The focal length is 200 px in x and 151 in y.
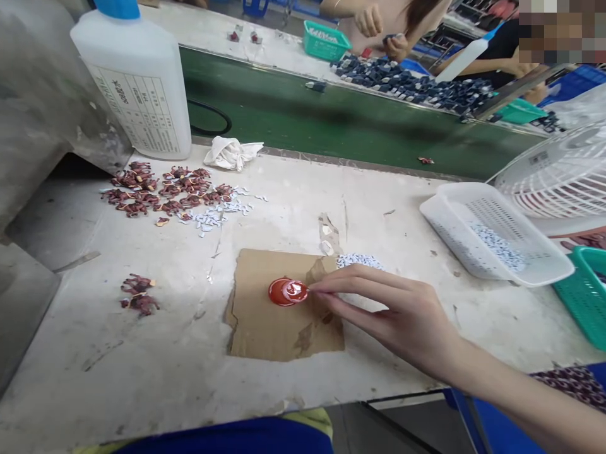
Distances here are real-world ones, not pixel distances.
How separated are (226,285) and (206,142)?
278 mm

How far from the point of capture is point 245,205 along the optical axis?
26.3 centimetres

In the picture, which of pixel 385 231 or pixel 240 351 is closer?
pixel 240 351

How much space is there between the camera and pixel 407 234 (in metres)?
0.362

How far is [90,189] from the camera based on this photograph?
0.185m

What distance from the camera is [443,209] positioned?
36.6 cm

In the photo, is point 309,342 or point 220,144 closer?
point 309,342

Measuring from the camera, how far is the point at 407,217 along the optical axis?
385 millimetres

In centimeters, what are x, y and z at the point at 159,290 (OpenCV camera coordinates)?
(-14.4, 8.6, 17.2)

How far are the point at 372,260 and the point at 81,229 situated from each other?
1.175 ft

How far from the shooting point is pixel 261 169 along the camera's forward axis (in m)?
0.306

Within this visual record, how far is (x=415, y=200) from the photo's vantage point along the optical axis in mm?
420

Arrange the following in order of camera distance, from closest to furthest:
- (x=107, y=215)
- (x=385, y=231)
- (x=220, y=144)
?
(x=107, y=215)
(x=220, y=144)
(x=385, y=231)

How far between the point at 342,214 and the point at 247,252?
172 mm

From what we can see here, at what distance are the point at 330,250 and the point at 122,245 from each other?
25.5 cm

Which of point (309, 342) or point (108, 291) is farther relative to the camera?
point (309, 342)

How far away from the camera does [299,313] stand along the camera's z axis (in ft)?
0.715

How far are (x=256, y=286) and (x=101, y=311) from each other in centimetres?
14.9

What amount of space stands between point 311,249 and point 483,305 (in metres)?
0.282

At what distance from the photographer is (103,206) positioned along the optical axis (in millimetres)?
183

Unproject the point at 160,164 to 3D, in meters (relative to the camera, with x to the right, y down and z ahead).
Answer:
(-0.193, -0.113, 0.235)

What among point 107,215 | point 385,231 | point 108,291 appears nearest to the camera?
point 108,291

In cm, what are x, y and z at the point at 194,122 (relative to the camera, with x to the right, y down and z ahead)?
(-18.2, -23.2, 30.0)
